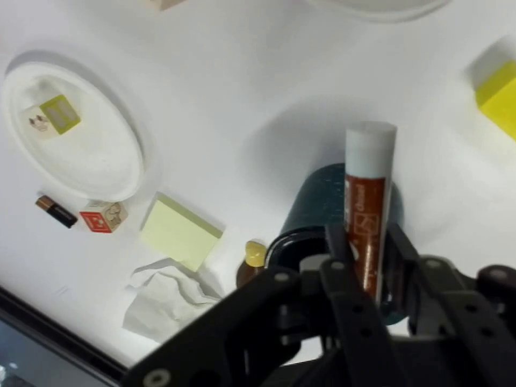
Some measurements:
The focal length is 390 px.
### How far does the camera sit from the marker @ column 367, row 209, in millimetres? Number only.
148

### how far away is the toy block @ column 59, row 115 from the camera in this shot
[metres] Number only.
0.365

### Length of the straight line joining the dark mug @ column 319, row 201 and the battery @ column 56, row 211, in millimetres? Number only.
355

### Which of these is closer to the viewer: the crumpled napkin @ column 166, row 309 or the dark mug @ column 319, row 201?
dark mug

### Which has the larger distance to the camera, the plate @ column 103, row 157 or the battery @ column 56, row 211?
battery

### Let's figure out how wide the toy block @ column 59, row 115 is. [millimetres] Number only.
43

